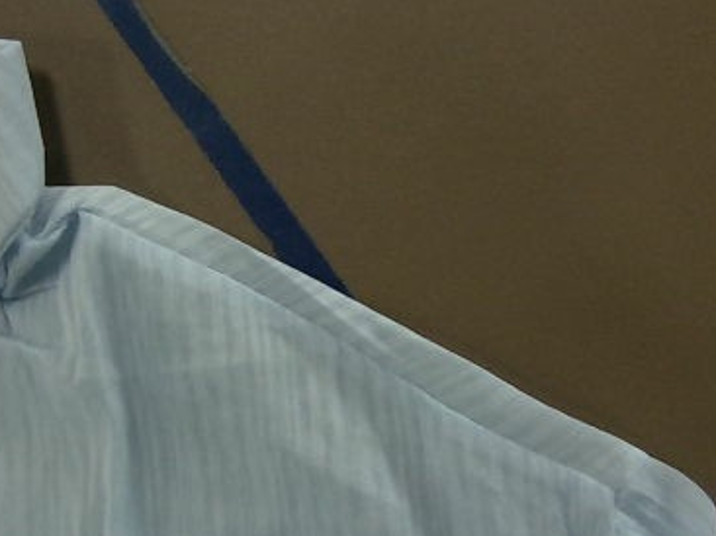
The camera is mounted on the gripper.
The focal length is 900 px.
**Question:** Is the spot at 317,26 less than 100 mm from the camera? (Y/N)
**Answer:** N

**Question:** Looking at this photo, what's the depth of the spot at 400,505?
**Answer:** 226 mm

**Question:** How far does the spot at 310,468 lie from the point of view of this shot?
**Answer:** 228 mm

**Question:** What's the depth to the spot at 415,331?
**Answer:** 226 mm

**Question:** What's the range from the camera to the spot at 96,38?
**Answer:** 229 mm

